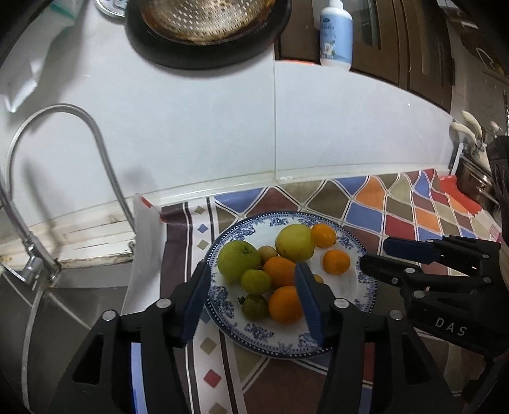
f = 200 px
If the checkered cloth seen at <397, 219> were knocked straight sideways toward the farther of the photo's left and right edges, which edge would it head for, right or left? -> left
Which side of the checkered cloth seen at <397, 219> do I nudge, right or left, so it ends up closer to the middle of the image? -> right
